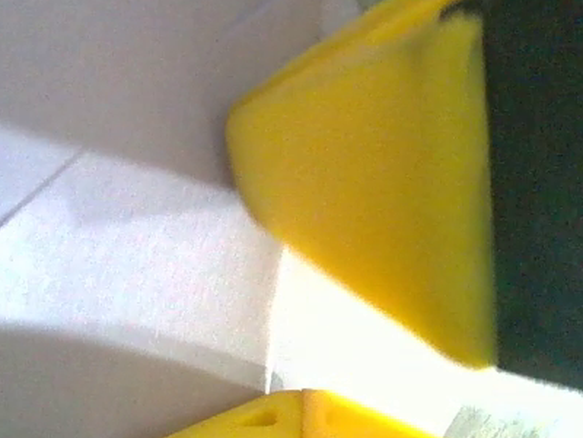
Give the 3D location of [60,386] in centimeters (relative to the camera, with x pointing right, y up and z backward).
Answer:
(-2.8, -2.0, -6.9)

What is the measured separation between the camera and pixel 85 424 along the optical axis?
0.072 meters

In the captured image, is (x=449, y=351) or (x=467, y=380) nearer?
(x=449, y=351)

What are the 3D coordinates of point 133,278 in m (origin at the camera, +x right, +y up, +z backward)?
(-0.020, -0.008, -0.073)

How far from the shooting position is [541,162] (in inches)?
1.82

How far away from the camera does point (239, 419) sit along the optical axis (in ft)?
0.264

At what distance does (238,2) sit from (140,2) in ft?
0.046

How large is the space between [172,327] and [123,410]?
12 millimetres

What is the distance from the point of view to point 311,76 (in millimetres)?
60

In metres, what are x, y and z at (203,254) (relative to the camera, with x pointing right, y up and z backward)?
(-0.012, -0.005, -0.079)

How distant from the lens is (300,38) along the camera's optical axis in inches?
3.29

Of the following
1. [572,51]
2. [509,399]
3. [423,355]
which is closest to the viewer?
[572,51]

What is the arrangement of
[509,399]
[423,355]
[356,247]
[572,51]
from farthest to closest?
[509,399] > [423,355] > [356,247] > [572,51]

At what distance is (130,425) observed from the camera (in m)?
0.077

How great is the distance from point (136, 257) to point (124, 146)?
1.4 centimetres

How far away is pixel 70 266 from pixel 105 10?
0.030 metres

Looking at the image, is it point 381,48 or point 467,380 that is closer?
point 381,48

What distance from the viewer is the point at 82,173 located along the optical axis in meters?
0.067

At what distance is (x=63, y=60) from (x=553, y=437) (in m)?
0.163

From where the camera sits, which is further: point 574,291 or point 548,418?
point 548,418

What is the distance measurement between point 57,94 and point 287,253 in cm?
4.1

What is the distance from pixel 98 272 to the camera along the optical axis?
70mm

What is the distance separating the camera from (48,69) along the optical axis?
63 millimetres
